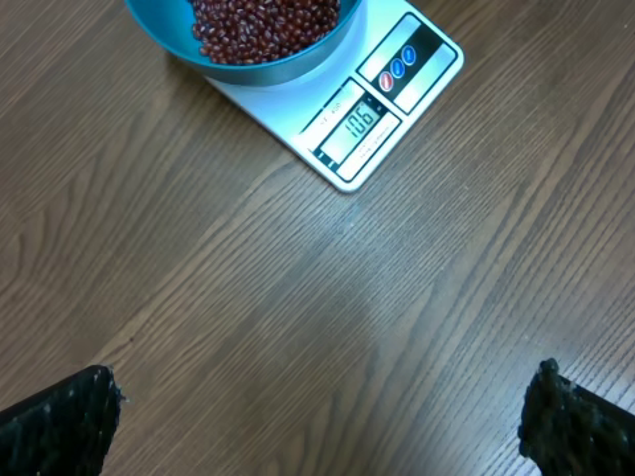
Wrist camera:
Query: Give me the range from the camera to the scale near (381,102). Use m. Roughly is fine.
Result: 0.34
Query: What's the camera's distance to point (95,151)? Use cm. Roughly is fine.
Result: 37
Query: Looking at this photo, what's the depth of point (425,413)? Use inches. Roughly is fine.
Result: 13
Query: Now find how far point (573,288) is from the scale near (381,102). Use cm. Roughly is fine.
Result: 21
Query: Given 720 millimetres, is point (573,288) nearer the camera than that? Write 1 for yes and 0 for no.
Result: 1
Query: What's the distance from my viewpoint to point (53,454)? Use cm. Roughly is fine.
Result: 8
